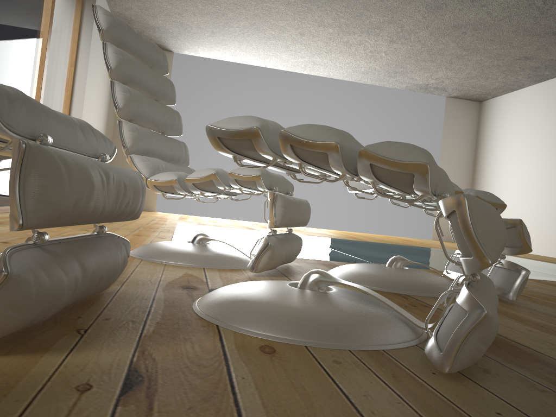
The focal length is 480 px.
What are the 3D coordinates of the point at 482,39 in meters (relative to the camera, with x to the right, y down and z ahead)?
(2.37, -1.79, 5.57)

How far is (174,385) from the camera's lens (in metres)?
0.63

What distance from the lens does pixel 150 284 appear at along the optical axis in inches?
52.2

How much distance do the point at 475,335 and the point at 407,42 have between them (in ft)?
18.7

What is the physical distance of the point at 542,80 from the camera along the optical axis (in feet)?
22.2

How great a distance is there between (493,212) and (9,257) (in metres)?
0.75

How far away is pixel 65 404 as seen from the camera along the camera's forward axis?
0.54 metres

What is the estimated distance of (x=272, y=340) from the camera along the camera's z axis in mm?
891

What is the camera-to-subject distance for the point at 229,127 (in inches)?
37.7

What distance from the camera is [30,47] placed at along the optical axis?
375 cm

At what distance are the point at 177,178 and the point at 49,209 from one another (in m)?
1.10

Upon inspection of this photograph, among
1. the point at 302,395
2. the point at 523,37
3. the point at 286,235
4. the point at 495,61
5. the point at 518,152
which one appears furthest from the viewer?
the point at 518,152

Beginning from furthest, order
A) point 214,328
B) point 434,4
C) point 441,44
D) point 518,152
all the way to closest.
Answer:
point 518,152 → point 441,44 → point 434,4 → point 214,328

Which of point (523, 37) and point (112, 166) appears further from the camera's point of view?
point (523, 37)

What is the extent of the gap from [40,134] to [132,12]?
572cm

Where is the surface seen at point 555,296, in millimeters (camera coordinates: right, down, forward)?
(1191, 438, 2063)

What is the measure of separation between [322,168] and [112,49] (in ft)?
3.92

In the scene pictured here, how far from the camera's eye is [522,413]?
0.66m

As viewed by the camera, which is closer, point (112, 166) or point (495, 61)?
point (112, 166)

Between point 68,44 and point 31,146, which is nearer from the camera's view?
point 31,146

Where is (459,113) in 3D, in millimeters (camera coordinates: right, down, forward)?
(3096, -1373, 8228)

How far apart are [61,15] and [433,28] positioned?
388 centimetres

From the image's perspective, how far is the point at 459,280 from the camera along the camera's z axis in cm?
196
